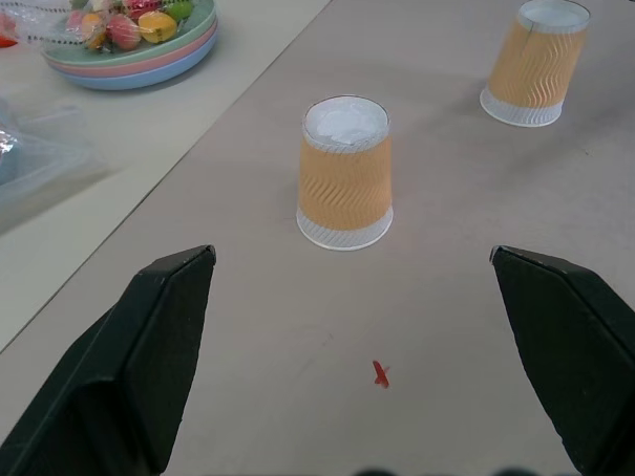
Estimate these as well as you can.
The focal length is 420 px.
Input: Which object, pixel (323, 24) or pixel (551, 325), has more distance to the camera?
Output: pixel (323, 24)
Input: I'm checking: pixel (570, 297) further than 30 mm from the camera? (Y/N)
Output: Y
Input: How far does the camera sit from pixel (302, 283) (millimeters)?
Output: 270
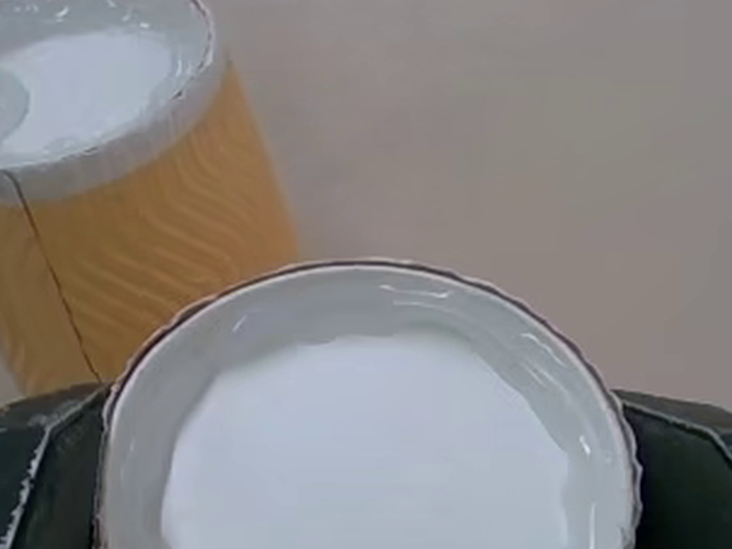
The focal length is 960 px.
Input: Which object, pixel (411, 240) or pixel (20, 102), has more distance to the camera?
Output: pixel (411, 240)
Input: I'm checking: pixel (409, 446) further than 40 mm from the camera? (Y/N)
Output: Y
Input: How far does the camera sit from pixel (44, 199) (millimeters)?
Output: 141
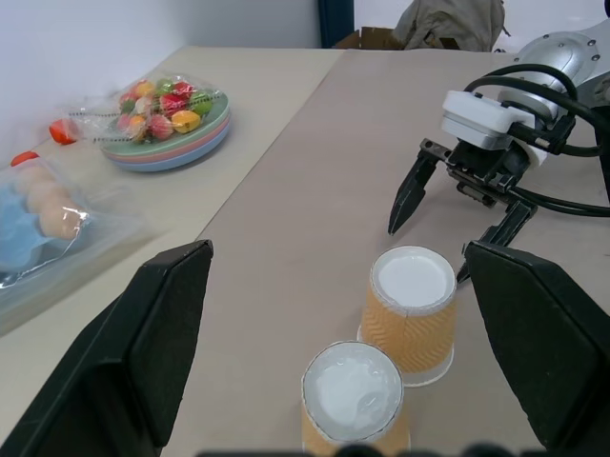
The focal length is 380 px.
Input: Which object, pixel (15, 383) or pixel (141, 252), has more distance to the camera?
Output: pixel (141, 252)
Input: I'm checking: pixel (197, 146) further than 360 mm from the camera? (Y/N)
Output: Y
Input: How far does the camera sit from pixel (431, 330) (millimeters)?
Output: 218
